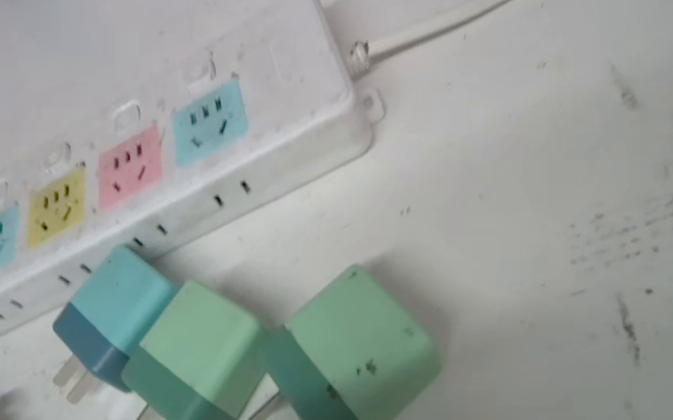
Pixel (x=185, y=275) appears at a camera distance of 23.4 centimeters.
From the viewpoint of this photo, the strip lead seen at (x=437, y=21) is 25.7 centimeters away.
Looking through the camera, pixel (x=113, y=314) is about 20.1 centimeters away.
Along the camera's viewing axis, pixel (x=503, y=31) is 24.8 centimeters out.
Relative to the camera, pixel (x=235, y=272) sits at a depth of 22.6 centimeters.
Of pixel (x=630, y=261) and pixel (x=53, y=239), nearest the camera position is pixel (x=630, y=261).
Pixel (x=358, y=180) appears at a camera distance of 23.1 centimeters.
